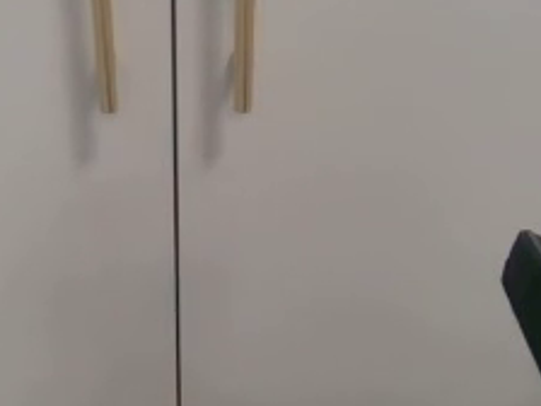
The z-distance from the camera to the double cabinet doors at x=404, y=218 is 23.1 in.
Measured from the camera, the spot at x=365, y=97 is 21.2 in away.
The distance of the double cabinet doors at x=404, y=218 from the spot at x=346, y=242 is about 1.7 in.
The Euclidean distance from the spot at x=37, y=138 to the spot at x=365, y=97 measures 8.6 in.
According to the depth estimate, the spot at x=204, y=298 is 23.6 in from the camera.
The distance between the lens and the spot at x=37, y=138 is 20.6 in.
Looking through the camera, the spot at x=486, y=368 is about 26.1 in away.
